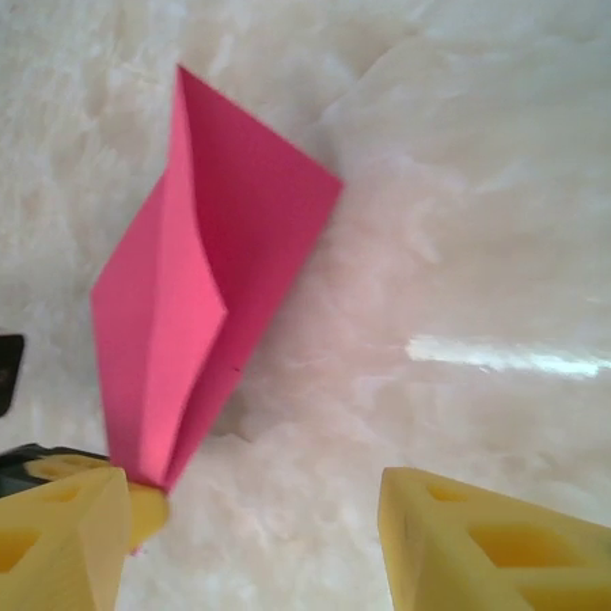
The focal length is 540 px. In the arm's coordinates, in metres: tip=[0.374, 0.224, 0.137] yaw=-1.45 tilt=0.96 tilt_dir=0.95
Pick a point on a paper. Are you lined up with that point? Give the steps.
Paper: pixel (192, 285)
Going straight down, the gripper lands at: (519, 429)
Error right in the image ≈ -0.085 m
Error up in the image ≈ 0.051 m
Image right, in the arm's axes = (cos(yaw), sin(yaw)) = (cos(-1.45), sin(-1.45)) = (0.121, -0.993)
Image up, in the arm's axes = (-sin(yaw), cos(yaw)) = (0.993, 0.121)
Move = error right × image right + error up × image up = -0.085 × (0.121, -0.993) + 0.051 × (0.993, 0.121) = (0.040, 0.091) m
New position = tip + move = (0.374, 0.224) + (0.040, 0.091) = (0.414, 0.315) m
Distance to move = √(0.040² + 0.091²) = 0.099 m
Lined up (within 0.02 m)? 0.099 ≥ 0.02, so no
